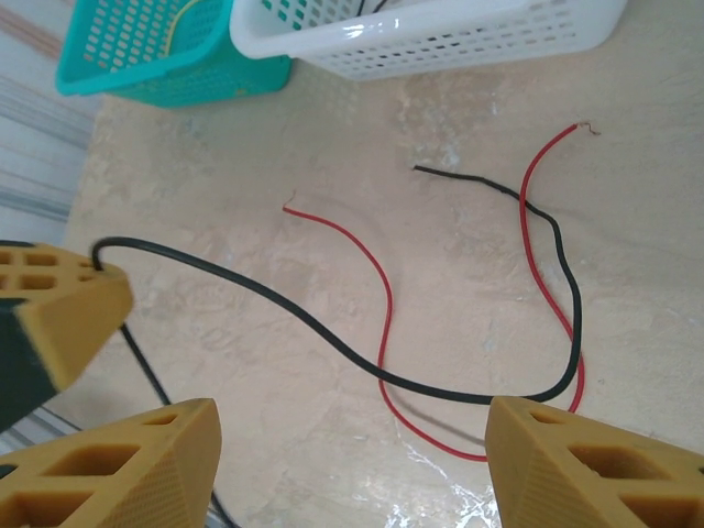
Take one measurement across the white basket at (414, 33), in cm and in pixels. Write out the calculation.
Physical size ≈ 23.4 cm
Edges: (233, 40), (604, 40)
Size in the image = 604 - 233 = 371 px
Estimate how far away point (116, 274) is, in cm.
16.0
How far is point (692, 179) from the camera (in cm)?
23.1
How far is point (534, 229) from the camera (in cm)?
26.9
